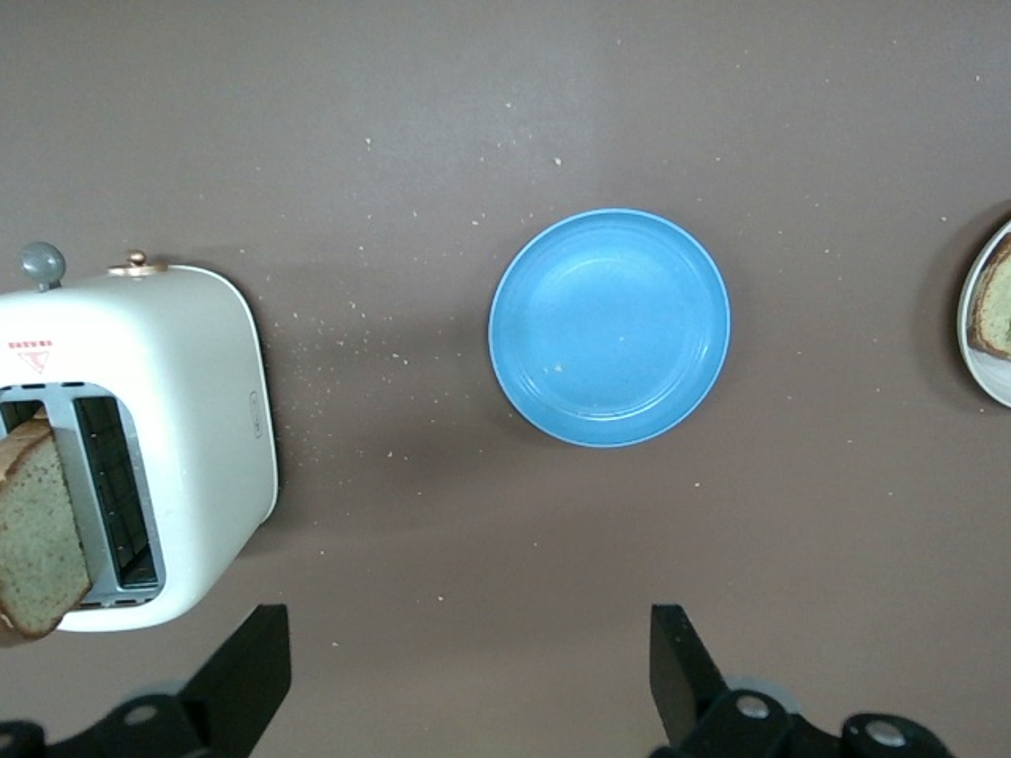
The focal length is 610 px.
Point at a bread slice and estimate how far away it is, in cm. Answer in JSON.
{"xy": [43, 572], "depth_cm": 34.4}
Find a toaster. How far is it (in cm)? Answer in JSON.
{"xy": [138, 356], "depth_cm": 35.0}
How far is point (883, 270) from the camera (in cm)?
52.5
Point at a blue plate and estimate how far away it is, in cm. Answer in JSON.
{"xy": [608, 330], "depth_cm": 51.8}
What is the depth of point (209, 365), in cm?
40.8
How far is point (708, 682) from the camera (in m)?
0.114
